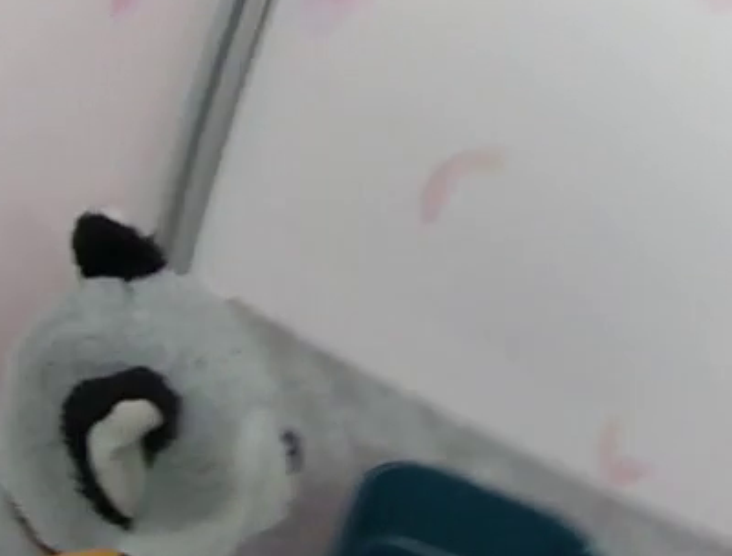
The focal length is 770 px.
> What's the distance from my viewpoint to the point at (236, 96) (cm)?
Approximately 57.9 centimeters.
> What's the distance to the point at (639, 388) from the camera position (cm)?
Approximately 57.2 centimeters.
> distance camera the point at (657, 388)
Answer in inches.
Approximately 22.3 inches.
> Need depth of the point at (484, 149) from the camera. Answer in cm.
Approximately 54.6 centimeters.
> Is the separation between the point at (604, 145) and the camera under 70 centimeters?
Yes.
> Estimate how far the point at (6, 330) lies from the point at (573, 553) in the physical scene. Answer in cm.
Approximately 38.7 centimeters.
